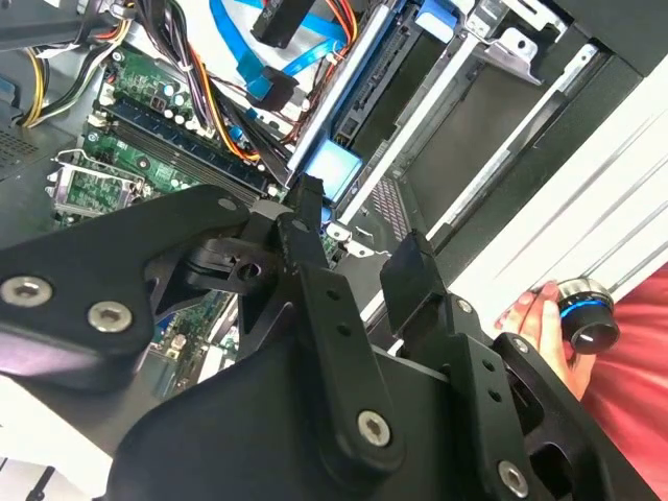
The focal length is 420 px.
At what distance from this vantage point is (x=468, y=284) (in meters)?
0.441

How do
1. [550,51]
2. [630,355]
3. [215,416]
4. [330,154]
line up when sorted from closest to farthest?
[215,416]
[550,51]
[330,154]
[630,355]

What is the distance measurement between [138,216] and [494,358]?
85mm

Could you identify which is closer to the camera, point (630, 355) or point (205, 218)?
point (205, 218)

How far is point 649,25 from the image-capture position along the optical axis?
15.9cm

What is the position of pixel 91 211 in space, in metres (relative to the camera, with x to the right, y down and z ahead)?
(-0.218, -0.034, 0.372)

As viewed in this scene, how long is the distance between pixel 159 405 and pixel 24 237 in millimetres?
377

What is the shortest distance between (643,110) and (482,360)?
36.8cm

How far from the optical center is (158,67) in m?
0.316

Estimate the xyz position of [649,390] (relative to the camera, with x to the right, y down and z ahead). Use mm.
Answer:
(432, 194, 556)

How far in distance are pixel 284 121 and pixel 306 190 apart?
0.196 m

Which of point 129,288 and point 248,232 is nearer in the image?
point 129,288

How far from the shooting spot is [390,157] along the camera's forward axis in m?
0.206

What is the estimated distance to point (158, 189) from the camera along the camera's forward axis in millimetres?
368

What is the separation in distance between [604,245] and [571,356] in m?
0.124

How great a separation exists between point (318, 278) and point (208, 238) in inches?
1.07

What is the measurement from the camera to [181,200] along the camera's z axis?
0.097 metres

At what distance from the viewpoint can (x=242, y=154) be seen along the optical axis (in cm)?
31.6

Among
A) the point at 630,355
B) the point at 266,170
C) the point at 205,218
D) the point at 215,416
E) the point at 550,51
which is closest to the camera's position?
the point at 215,416

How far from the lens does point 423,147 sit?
35.5 cm

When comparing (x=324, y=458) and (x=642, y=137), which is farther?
(x=642, y=137)

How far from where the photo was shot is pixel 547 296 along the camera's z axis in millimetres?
428

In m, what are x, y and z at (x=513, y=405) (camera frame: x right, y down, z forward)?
(0.036, 0.031, 0.082)
